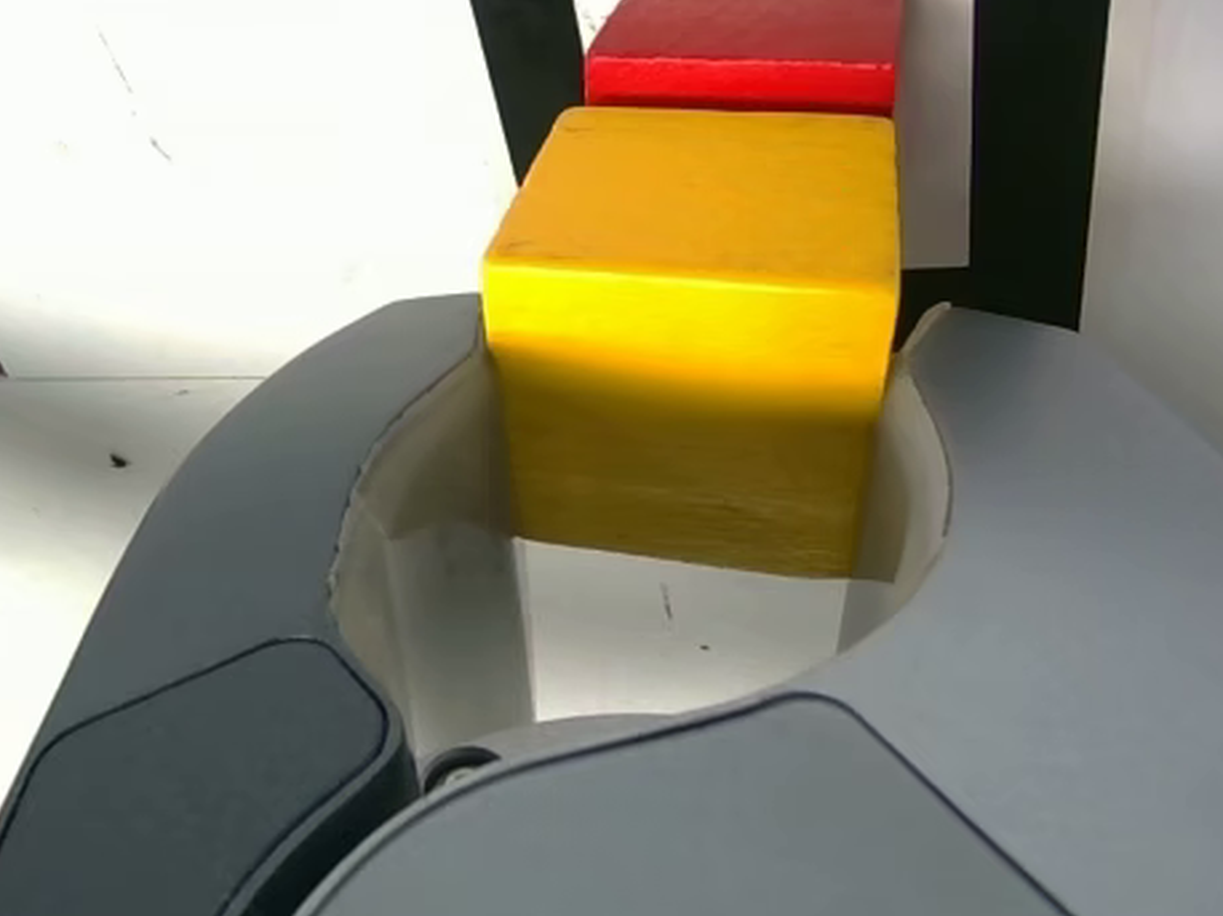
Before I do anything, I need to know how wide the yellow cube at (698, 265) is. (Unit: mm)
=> 39 millimetres
